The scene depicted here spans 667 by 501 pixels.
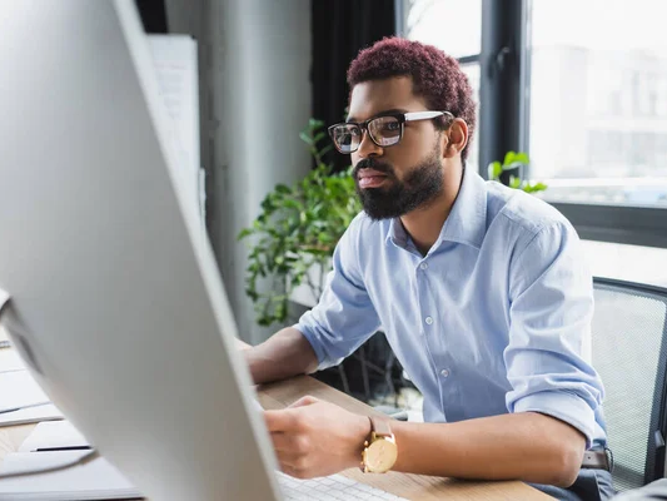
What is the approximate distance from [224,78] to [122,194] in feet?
12.1

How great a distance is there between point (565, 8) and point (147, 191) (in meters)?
2.58

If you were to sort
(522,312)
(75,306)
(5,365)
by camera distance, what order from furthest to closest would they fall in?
(5,365), (522,312), (75,306)

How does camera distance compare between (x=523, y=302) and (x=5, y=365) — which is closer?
(x=523, y=302)

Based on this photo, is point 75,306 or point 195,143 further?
point 195,143

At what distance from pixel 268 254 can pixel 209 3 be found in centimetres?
173

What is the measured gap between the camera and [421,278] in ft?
4.01

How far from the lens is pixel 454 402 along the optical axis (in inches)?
47.2

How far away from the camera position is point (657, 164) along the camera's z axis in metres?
2.18

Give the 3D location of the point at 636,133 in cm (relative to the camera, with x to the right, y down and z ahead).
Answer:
(103, -40, 226)

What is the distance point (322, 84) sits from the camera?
3659 mm

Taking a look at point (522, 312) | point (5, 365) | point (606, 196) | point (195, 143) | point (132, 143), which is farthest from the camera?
point (195, 143)

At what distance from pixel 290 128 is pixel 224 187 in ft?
1.71

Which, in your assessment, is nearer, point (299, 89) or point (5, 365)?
point (5, 365)

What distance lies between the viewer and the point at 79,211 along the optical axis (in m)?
0.36

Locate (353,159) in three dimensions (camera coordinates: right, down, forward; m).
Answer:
(0.04, -0.17, 1.27)

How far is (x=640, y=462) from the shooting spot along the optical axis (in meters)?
1.13

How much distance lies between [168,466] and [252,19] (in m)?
3.62

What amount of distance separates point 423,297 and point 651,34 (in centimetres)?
152

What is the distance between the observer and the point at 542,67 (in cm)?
263

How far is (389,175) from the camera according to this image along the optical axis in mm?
1254

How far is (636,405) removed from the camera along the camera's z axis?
3.74 feet

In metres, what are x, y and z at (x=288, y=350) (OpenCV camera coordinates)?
(-0.08, 0.19, 1.27)
